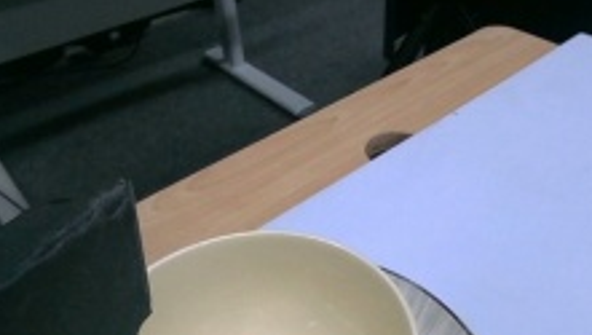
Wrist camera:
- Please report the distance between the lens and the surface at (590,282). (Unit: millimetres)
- ~299 mm
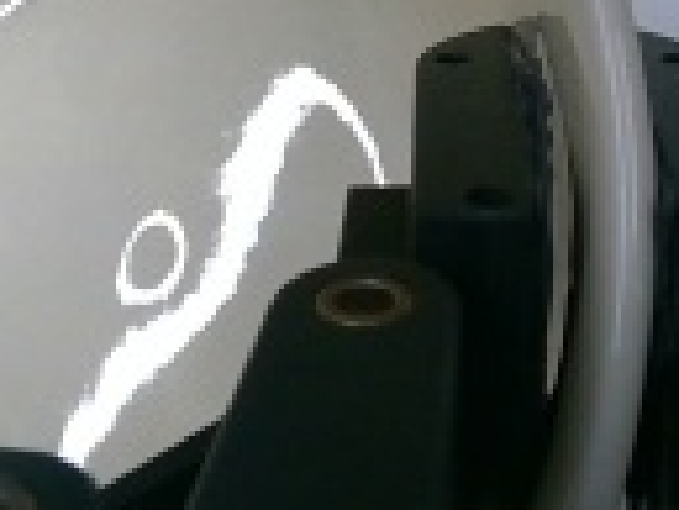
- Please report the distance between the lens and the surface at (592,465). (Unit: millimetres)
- ~81 mm
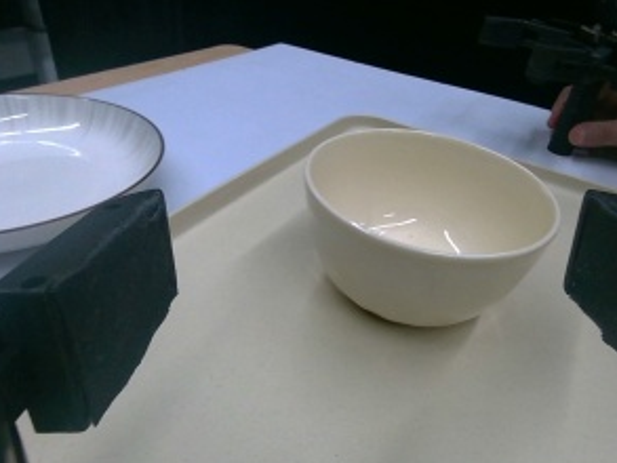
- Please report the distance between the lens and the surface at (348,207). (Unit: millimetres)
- ~266 mm
